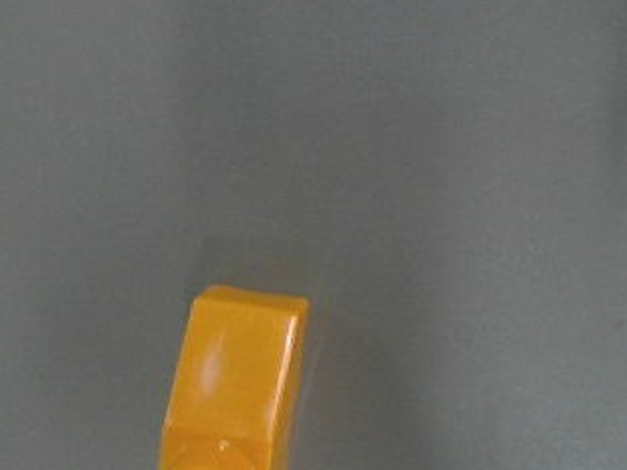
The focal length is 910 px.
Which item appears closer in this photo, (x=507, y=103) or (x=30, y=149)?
(x=507, y=103)

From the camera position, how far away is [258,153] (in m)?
0.28

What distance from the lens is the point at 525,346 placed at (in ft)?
0.90

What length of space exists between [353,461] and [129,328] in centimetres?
8.1

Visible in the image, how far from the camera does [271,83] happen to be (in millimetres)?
275

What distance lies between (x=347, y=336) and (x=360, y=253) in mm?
26

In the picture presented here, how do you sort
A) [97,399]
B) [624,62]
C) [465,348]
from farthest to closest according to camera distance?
1. [97,399]
2. [465,348]
3. [624,62]

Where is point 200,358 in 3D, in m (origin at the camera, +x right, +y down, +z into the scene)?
(-0.031, 0.035, 0.262)

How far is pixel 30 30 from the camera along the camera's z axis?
0.928 feet

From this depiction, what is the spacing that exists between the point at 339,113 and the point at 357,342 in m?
0.07

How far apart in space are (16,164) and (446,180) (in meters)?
0.13

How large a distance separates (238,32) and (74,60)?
51 mm

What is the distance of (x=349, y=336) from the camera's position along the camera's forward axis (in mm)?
283

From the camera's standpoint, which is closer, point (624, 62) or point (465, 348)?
point (624, 62)

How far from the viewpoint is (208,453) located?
25.0 cm

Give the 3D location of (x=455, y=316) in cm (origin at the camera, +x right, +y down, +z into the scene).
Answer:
(4.3, 2.5, 27.7)

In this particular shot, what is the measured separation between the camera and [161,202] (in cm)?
28.5

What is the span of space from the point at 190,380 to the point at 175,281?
39 mm

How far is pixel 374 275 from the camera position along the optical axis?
27.9cm

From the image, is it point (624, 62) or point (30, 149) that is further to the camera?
point (30, 149)

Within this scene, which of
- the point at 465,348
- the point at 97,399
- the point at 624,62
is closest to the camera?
the point at 624,62

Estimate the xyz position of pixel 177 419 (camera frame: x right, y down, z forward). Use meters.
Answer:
(-0.037, 0.051, 0.258)

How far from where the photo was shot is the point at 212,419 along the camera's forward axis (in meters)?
0.26
